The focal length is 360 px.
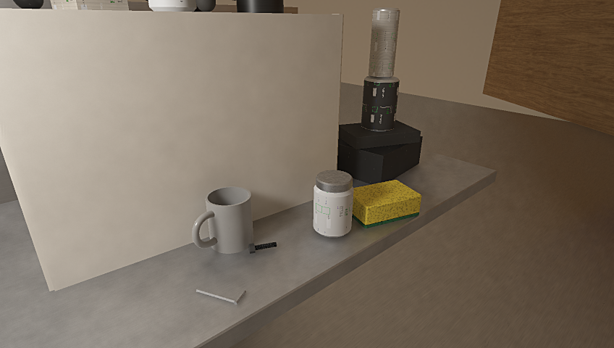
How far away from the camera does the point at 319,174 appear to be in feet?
1.872

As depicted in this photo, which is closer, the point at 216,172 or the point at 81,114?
the point at 81,114

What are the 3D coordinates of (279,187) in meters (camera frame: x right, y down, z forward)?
(-0.047, 0.023, 0.634)

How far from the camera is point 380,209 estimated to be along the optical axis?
59.8 cm

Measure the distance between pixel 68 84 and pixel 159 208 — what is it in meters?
0.192

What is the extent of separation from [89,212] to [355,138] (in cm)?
49.2

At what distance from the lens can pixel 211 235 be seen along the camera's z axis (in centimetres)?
53.5

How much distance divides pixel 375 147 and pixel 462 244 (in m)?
1.284

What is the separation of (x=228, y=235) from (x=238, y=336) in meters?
0.147

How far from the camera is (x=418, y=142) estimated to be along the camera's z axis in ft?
2.748

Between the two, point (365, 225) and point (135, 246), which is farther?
point (365, 225)

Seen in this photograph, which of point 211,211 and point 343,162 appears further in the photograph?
point 343,162

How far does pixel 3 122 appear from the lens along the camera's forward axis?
375 millimetres

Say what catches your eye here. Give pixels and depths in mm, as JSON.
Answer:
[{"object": "box", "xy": [378, 138], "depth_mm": 764}, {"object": "hex key", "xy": [221, 296], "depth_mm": 446}, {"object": "jar", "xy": [333, 203], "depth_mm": 546}, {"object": "can", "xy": [384, 42], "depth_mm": 723}]

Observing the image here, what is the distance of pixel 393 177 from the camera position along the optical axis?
784mm

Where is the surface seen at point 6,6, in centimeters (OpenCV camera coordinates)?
(-60.8, -33.8, 73.5)

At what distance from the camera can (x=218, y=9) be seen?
3.370 feet

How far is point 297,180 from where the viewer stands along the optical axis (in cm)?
65.4
